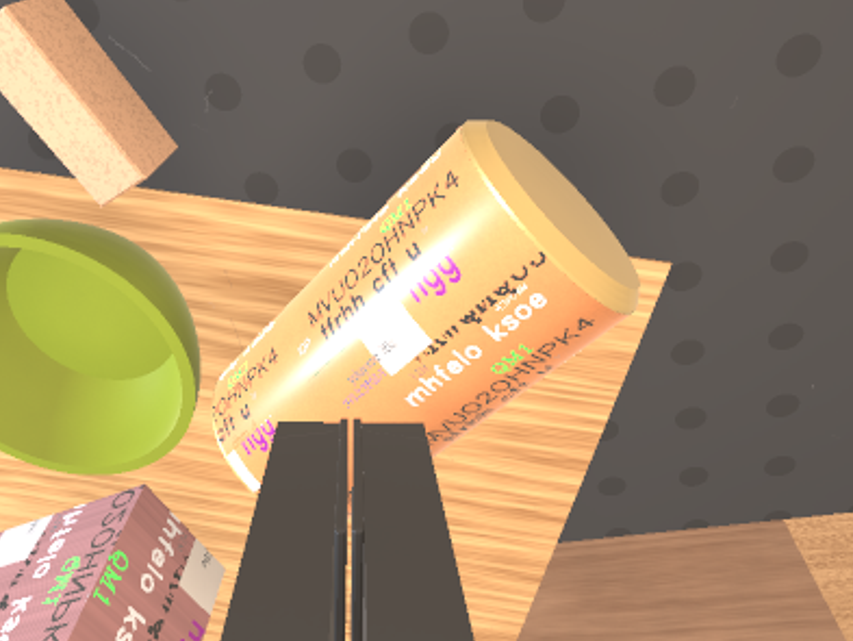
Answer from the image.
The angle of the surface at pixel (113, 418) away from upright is 24 degrees.
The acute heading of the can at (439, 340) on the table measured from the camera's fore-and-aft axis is 41 degrees.
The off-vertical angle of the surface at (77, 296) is 90 degrees.
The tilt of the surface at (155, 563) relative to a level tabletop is 90 degrees.
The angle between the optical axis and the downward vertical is 34 degrees.
